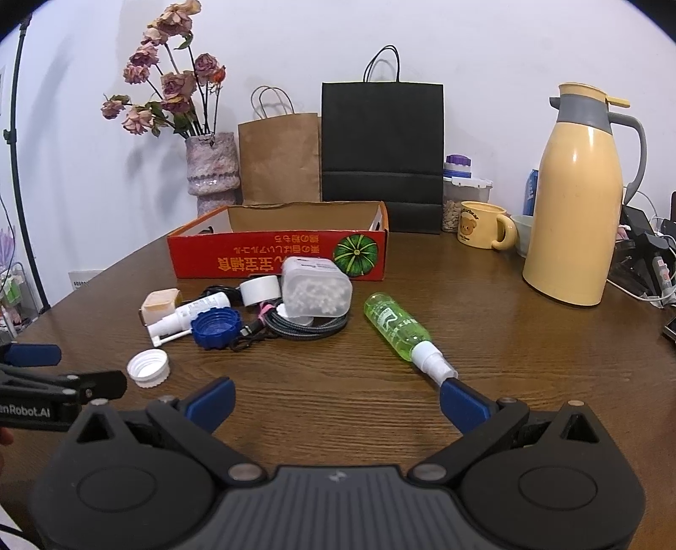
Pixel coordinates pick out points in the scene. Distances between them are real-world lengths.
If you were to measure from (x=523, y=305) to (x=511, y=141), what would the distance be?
506 mm

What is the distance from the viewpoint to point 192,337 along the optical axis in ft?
1.013

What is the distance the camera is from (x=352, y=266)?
41.5 centimetres

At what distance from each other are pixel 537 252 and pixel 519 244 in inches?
5.61

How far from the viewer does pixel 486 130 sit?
1.999ft

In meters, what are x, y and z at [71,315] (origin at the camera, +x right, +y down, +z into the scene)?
(-0.420, 0.016, 0.359)

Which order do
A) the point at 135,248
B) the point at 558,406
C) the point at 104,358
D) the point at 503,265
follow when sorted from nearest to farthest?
1. the point at 558,406
2. the point at 104,358
3. the point at 503,265
4. the point at 135,248

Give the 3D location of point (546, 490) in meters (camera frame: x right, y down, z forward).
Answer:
(0.040, 0.036, 0.043)

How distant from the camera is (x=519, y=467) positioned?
52 millimetres

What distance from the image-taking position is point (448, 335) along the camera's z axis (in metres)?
0.307

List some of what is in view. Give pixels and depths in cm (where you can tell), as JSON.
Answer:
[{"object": "red cardboard box", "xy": [275, 258]}, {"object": "blue cap", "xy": [216, 327], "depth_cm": 30.1}, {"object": "white cap", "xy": [149, 368], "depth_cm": 23.9}, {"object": "yellow thermos", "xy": [579, 203], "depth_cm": 29.7}, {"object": "green spray bottle", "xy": [399, 328], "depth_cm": 27.0}, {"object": "coiled cable", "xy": [303, 331]}]

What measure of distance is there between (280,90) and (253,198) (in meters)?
0.288

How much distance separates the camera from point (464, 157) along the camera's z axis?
0.570 meters

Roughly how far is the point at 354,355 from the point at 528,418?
21.1cm

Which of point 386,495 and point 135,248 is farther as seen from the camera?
point 135,248

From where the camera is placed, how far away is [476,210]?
1.740 feet

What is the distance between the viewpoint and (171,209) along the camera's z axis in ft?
2.696

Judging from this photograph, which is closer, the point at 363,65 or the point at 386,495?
the point at 386,495
